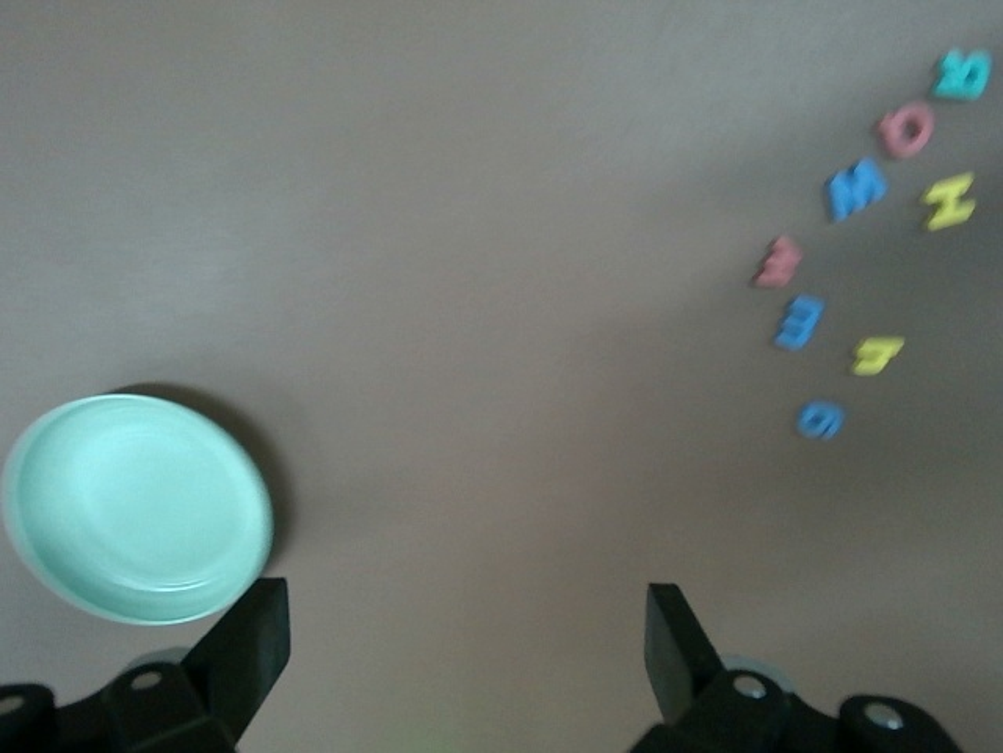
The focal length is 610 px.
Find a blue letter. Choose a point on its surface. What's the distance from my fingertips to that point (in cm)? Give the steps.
Where the fingertips would meet: at (468, 613), depth ≈ 16.4 cm
Blue letter: at (858, 187), depth ≈ 45.1 cm
Forward = object depth − fingertip depth = 45.1 − 16.4 = 28.7 cm
Right of the fingertips ≈ 27.4 cm
Down from the fingertips ≈ -20.9 cm
Total distance = √(forward² + right² + down²) = √(28.7² + 27.4² + (-20.9)²) = 44.8 cm
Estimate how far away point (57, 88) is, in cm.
41.5
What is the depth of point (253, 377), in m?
0.471
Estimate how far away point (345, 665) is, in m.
0.544
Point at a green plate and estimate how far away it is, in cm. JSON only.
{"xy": [137, 510], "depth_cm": 49.1}
